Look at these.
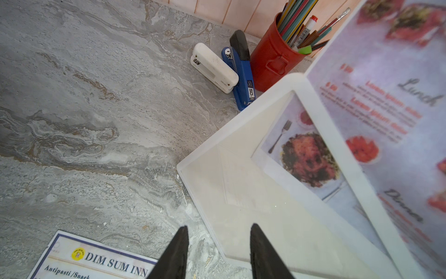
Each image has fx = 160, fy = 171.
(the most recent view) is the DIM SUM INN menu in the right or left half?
right
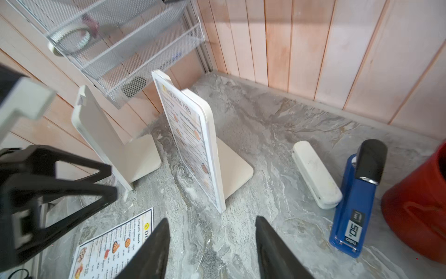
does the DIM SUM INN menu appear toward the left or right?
left
